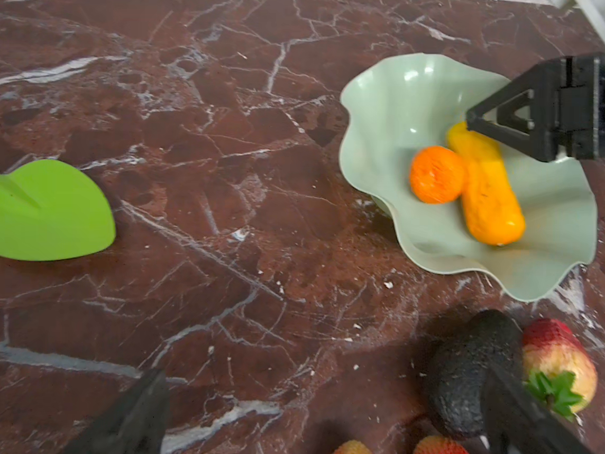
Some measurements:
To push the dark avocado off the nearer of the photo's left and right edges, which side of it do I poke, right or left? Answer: left
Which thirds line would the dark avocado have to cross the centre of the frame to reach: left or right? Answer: left
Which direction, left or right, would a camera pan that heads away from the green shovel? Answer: right
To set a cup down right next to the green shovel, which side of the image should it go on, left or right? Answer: left
